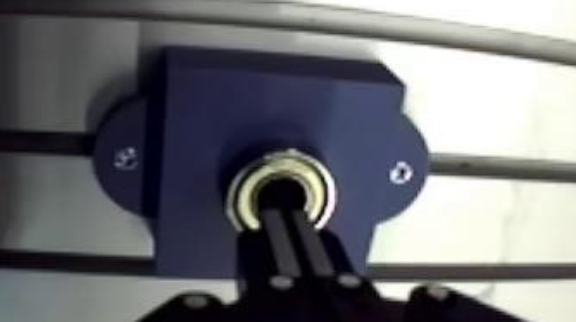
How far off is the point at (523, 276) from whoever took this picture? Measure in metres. Depth: 0.287m.
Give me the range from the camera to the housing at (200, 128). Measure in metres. That's 0.198m.
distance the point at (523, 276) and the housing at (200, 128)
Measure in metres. That's roughly 0.173m.
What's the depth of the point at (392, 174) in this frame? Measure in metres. Approximately 0.238m.
